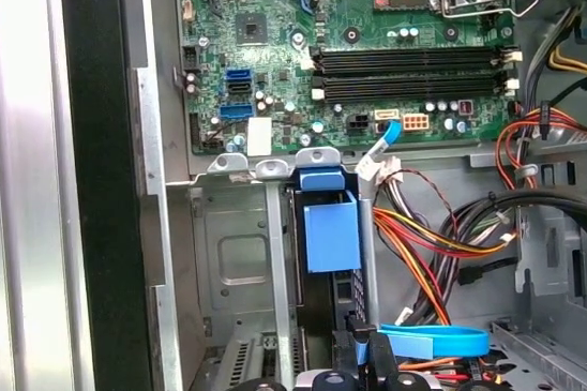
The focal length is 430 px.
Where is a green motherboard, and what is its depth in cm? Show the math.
Pixel: (314, 33)
Edges: (181, 40), (512, 35)
Span in pixels = sqrt((512 - 181)^2 + (40 - 35)^2) = 331 px
Real span ≈ 24.5 cm
Distance from the camera = focal length * real span / span in pixels = 430 * 24.5 / 331 = 31.8 cm
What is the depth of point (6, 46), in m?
0.14
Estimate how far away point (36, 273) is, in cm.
13.9
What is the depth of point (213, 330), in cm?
31.5
